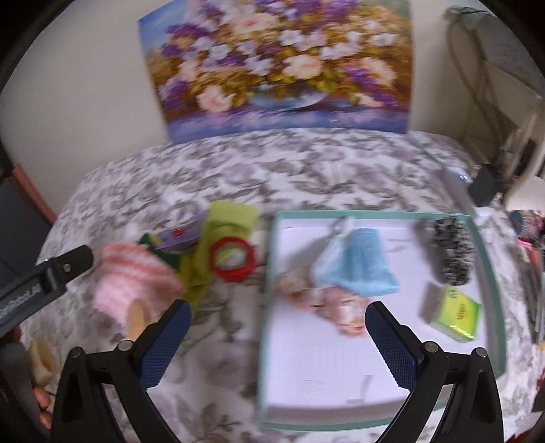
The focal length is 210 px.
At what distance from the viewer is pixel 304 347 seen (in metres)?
0.190

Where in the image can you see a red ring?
[232,259]

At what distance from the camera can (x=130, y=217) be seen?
0.340 m

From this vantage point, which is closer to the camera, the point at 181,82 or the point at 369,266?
the point at 369,266

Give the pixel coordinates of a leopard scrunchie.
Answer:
(451, 255)

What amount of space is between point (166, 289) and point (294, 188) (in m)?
0.228

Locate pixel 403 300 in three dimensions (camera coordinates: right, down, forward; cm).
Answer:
(14.4, 6.8, 19.8)

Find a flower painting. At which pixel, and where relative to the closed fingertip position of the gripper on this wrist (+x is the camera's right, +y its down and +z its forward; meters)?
(275, 65), offset (-0.002, -0.393, 0.188)

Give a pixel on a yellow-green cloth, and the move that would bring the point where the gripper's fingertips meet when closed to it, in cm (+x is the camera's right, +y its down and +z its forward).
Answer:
(230, 218), offset (-5.6, -6.2, 11.7)

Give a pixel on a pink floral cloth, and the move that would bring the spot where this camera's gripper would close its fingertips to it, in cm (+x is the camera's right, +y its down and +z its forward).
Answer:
(327, 300), offset (4.7, 2.0, 5.8)

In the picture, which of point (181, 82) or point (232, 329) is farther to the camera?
point (181, 82)

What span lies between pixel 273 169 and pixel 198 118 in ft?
0.863

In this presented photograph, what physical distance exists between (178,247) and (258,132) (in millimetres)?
337

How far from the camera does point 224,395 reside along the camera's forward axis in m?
0.170

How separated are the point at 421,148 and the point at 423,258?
0.292m

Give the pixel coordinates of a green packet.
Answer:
[458,311]

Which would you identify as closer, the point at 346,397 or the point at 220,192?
the point at 346,397

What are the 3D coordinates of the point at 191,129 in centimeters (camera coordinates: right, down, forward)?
(-21.3, -27.7, 44.2)

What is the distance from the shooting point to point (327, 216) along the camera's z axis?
0.820 feet

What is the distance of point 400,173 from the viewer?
31.0 cm

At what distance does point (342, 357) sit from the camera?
0.585 ft

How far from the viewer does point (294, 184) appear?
0.320m

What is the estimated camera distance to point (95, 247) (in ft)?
1.021
